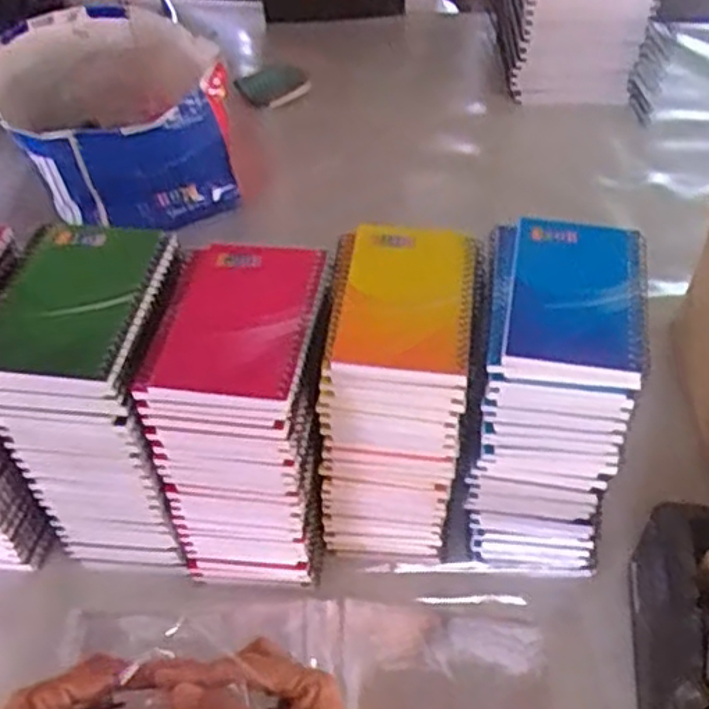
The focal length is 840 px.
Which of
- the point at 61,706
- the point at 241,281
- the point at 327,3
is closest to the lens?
the point at 61,706

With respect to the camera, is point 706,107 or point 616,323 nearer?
point 616,323

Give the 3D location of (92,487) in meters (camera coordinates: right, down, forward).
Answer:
(-0.169, 0.087, 0.564)

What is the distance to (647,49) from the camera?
0.943 meters

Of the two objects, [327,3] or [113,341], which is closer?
[113,341]

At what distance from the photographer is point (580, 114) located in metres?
0.971

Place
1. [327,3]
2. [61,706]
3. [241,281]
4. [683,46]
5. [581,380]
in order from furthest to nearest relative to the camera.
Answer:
[327,3], [683,46], [241,281], [581,380], [61,706]

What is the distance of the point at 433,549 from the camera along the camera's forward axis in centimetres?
62.3

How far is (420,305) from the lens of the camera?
533 millimetres

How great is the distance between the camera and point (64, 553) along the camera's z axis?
24.74 inches

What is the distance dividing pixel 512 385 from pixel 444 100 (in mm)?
627

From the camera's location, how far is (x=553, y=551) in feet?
1.979

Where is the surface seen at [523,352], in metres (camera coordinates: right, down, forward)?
(0.099, -0.001, 0.484)

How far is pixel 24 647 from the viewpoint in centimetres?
59.7

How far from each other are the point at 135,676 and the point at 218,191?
51.6 centimetres

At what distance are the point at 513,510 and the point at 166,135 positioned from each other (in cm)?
45.8

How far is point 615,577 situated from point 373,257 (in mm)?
296

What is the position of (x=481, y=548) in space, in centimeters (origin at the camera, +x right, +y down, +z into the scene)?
(9.5, 14.5, 61.6)

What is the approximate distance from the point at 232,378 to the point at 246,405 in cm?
1.7

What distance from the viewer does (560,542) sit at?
0.596m

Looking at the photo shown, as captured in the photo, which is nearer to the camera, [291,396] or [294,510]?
[291,396]

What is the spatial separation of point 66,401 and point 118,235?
117 millimetres

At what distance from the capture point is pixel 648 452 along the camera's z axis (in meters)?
0.710
